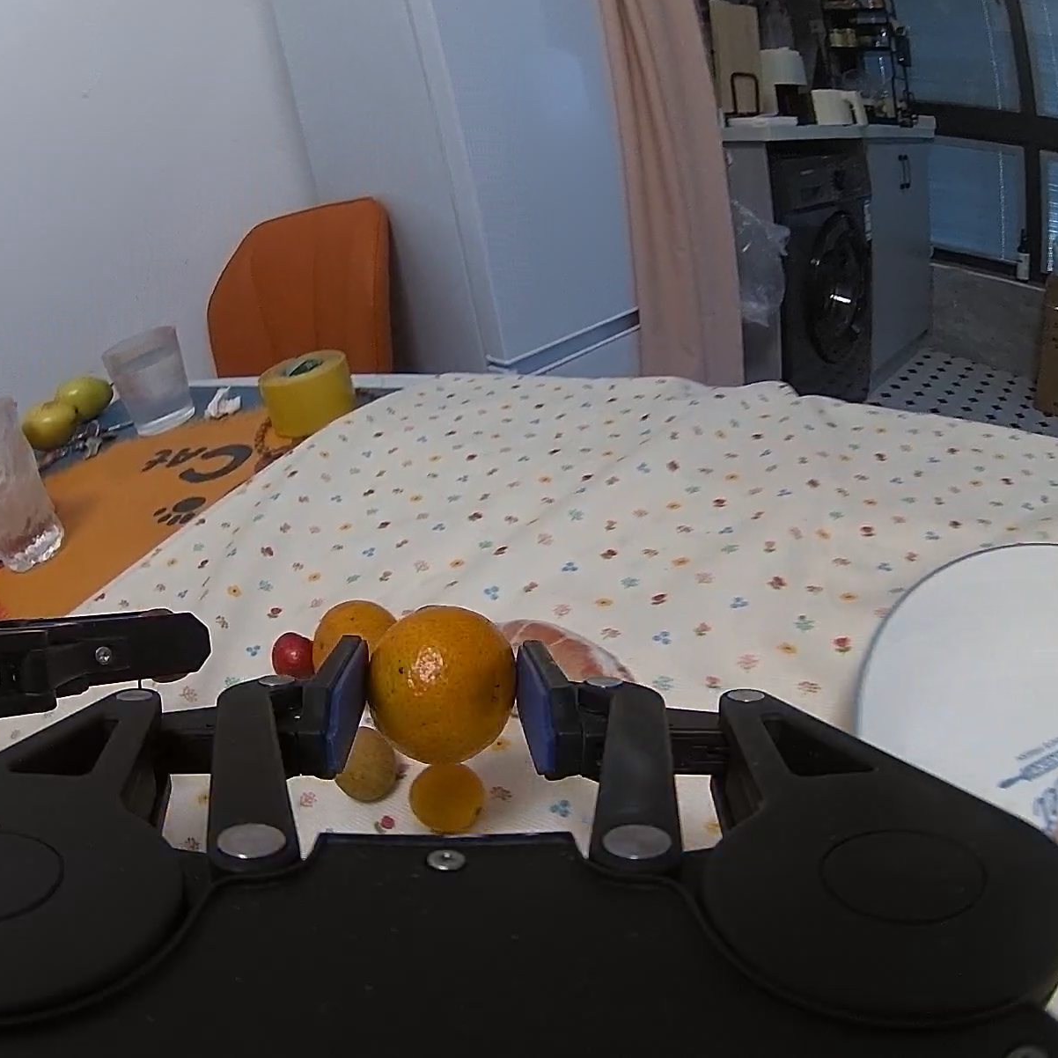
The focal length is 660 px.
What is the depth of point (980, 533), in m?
0.26
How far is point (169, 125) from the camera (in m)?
1.08
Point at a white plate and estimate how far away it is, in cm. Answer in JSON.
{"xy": [996, 674], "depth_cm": 18.0}
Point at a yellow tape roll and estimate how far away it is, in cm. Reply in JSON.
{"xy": [306, 392], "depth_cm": 53.2}
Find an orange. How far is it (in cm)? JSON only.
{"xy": [444, 666], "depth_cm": 12.9}
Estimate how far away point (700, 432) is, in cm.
39.4
